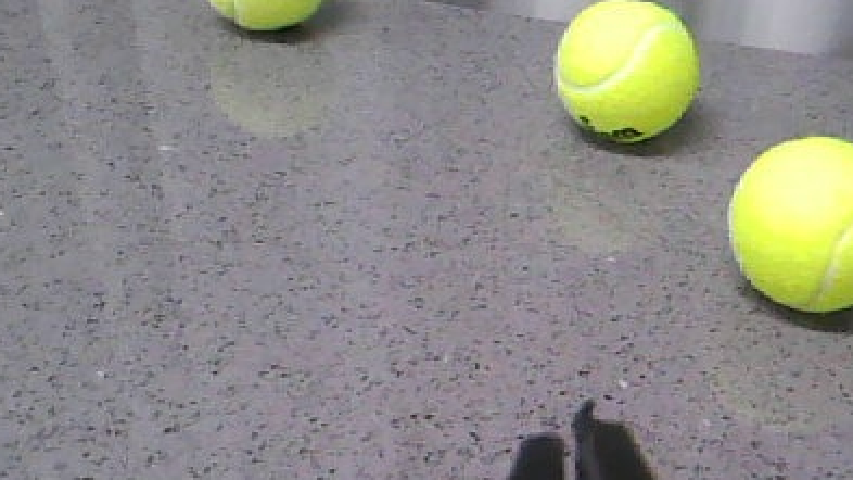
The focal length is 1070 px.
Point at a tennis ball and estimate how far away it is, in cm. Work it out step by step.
Position in the image: (817, 209)
Endpoints: (820, 137), (820, 311)
Size in pixels = 311 − 137 = 174 px
Actual size ≈ 6.5 cm
Depth = focal length × actual size ÷ size in pixels = 1070 × 6.5 ÷ 174 = 40.0 cm
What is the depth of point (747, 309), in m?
0.41
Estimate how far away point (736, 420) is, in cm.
36.3
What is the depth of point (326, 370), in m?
0.36
